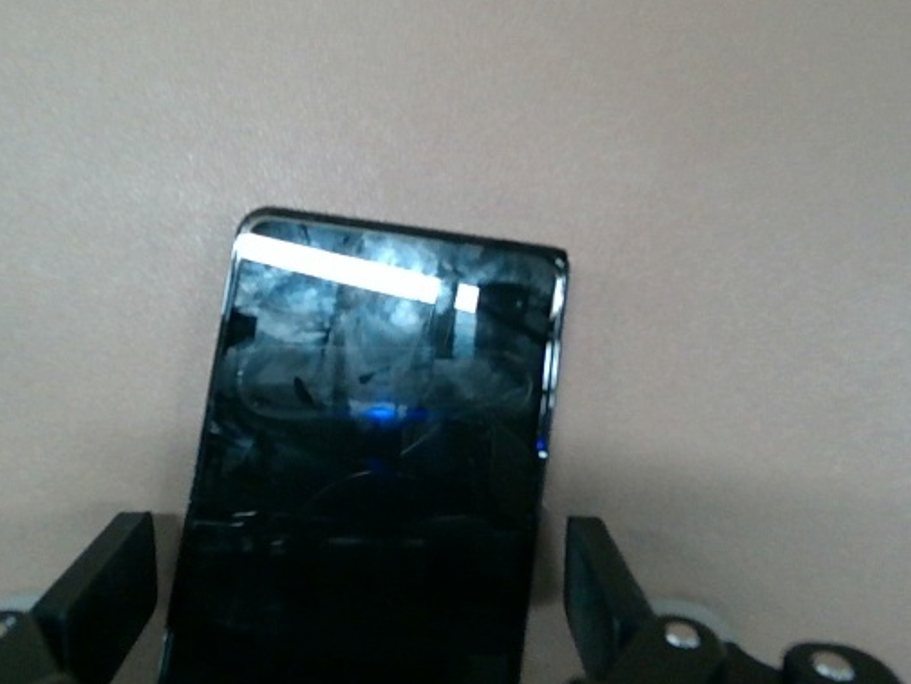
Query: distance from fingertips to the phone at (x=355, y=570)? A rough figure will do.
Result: 2 cm.
